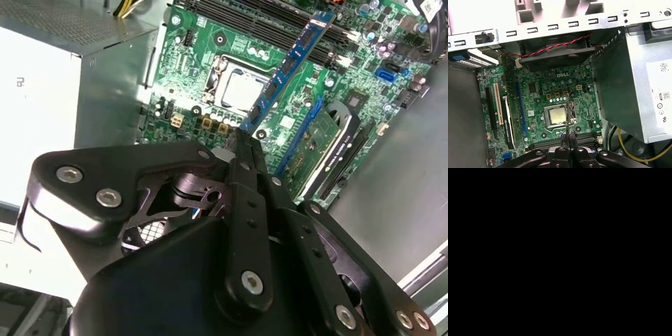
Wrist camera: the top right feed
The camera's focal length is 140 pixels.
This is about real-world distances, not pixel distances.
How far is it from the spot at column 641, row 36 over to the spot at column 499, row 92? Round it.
26 cm

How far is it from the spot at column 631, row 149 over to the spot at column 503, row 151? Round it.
28 cm

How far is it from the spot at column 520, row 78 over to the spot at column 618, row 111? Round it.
20 cm

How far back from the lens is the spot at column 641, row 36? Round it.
16 cm

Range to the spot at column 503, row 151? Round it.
29 cm

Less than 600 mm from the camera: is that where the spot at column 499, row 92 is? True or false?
True

